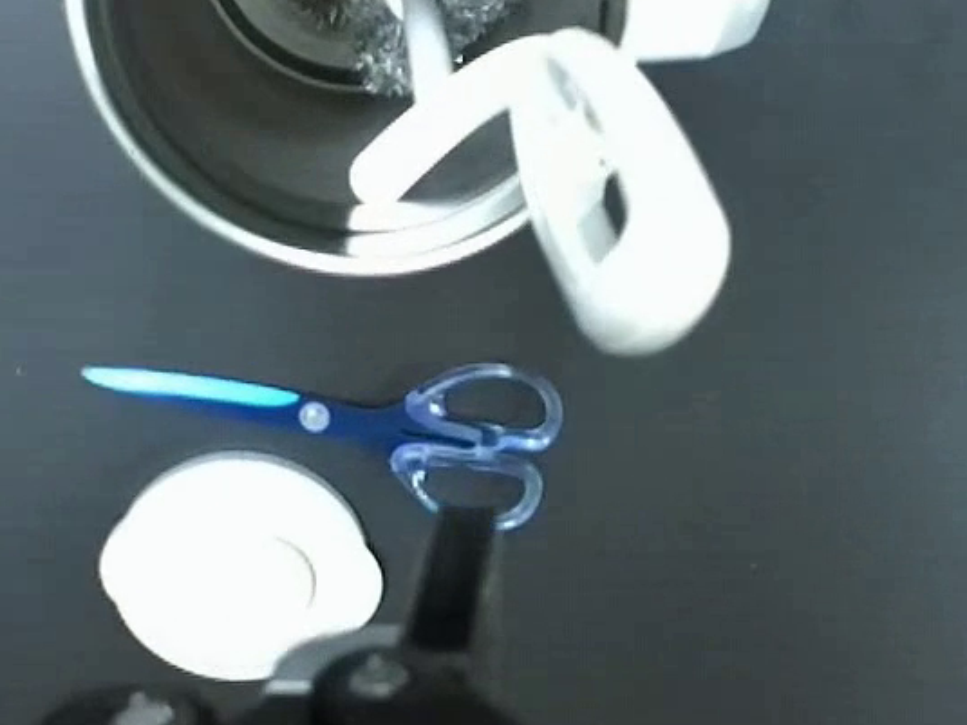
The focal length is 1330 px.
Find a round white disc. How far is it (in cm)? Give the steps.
Pixel: (232, 577)
Endpoints: (123, 623), (350, 503)
Apparent span = sqrt((350 - 123)**2 + (623 - 503)**2) = 257 px
True span ~ 9.1 cm
Depth = focal length * true span / apparent span = 1330 * 9.1 / 257 = 47.1 cm
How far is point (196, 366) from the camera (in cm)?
45.2
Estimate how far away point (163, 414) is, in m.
0.46
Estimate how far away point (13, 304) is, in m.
0.43
